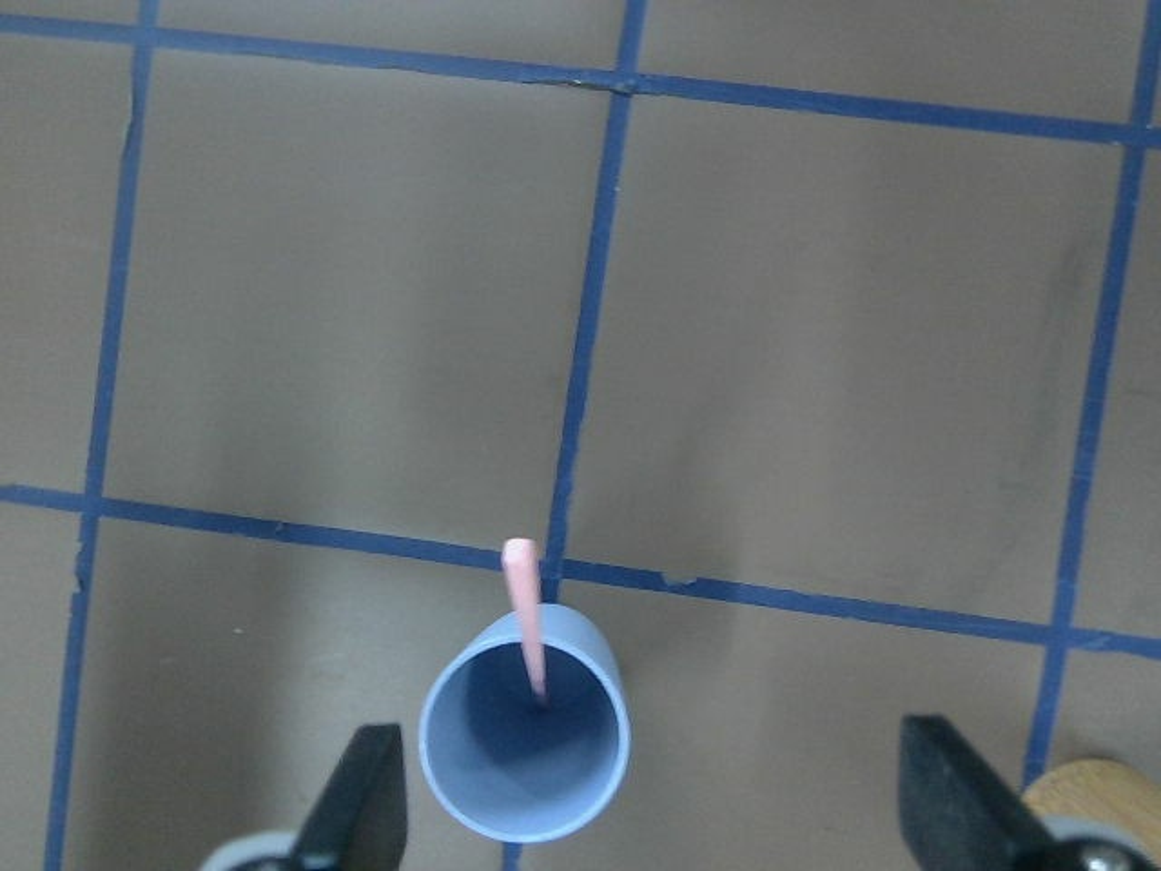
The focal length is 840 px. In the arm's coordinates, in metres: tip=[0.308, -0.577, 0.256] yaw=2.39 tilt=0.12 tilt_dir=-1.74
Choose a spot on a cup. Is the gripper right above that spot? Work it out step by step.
Cup: pixel (521, 770)
Going straight down, the gripper lands at: (645, 555)
Offset right in the image ≈ -0.057 m
Offset up in the image ≈ -0.087 m
Image right, in the arm's axes = (cos(yaw), sin(yaw)) = (cos(2.39), sin(2.39)) = (-0.731, 0.683)
Image up, in the arm's axes = (-sin(yaw), cos(yaw)) = (-0.683, -0.731)
Move = offset right × image right + offset up × image up = -0.057 × (-0.731, 0.683) + (-0.087) × (-0.683, -0.731) = (0.101, 0.025) m
Goal = tip + move = (0.308, -0.577) + (0.101, 0.025) = (0.409, -0.552) m
Distance to move = √(0.101² + 0.025²) = 0.104 m
Lined up (within 0.02 m)? 0.104 ≥ 0.02, so no
